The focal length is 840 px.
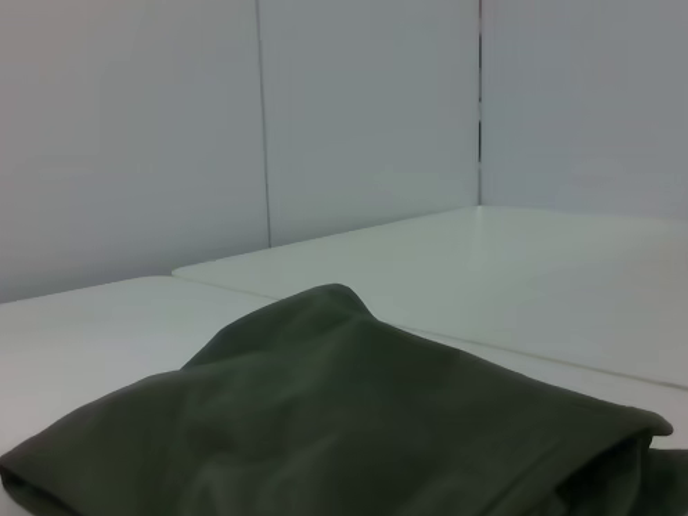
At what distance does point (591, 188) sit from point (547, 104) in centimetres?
14.0

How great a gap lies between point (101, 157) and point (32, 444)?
21.46 inches

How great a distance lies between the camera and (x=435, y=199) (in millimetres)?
1305

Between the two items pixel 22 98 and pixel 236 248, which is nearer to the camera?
pixel 22 98

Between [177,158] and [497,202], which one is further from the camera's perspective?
[497,202]

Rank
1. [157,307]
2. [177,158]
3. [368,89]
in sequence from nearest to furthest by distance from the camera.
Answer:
[157,307] → [177,158] → [368,89]

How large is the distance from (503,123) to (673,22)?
28.8cm

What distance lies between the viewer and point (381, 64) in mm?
1185

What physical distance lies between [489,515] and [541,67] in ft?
3.231

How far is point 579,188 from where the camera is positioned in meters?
1.241

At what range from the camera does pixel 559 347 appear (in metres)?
0.616

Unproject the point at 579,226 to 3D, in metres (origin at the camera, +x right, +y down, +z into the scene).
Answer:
(0.319, -0.043, 1.153)

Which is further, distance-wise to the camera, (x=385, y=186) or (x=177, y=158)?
(x=385, y=186)

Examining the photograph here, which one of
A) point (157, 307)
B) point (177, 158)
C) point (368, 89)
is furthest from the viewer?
point (368, 89)

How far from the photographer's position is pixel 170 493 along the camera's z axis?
39.3 cm

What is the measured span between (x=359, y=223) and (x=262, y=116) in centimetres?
23.2

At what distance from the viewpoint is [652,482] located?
39.3 centimetres

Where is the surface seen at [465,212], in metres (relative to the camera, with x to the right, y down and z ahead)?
(0.189, -0.071, 1.306)

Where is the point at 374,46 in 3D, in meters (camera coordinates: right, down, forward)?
(0.043, -0.297, 1.172)

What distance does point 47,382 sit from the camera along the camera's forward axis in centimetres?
58.2

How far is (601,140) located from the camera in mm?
1199

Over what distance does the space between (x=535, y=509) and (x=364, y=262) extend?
62.3 cm

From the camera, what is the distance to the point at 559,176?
1258 mm
